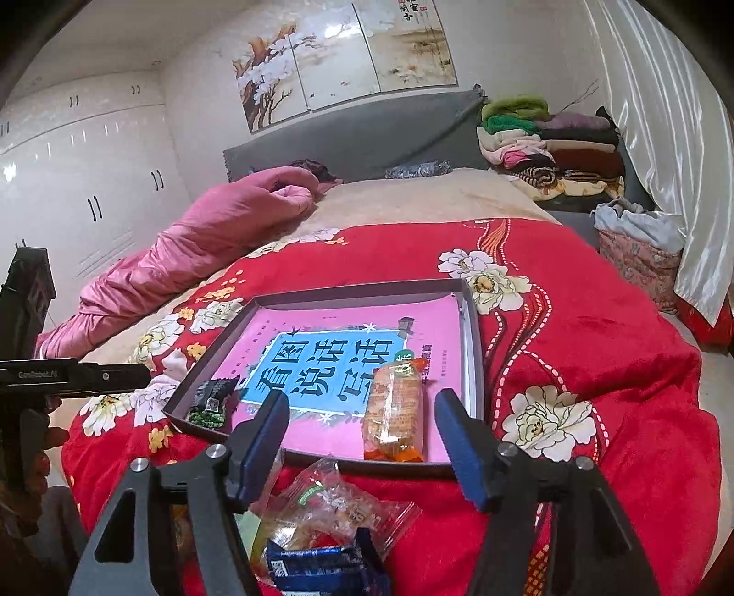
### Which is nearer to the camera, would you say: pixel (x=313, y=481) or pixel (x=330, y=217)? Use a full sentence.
In the depth comparison of pixel (x=313, y=481) and pixel (x=330, y=217), the closer one is pixel (x=313, y=481).

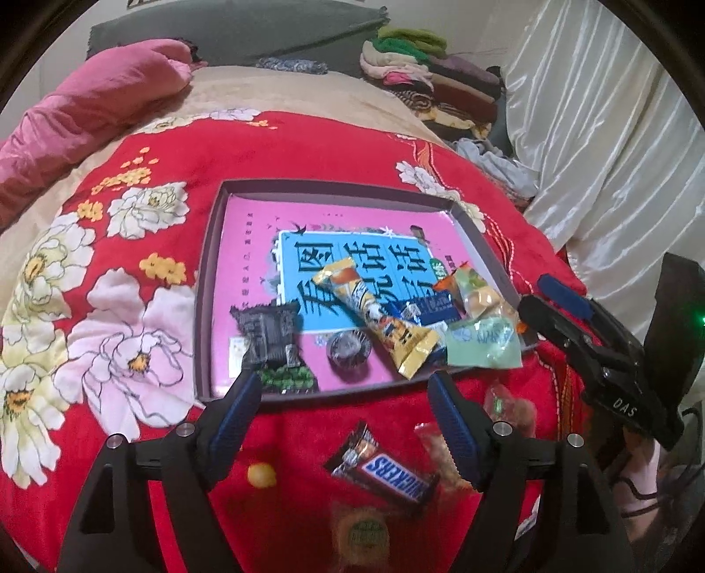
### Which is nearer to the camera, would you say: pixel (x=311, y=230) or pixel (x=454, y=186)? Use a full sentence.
In the depth comparison of pixel (x=311, y=230) and pixel (x=454, y=186), the closer one is pixel (x=311, y=230).

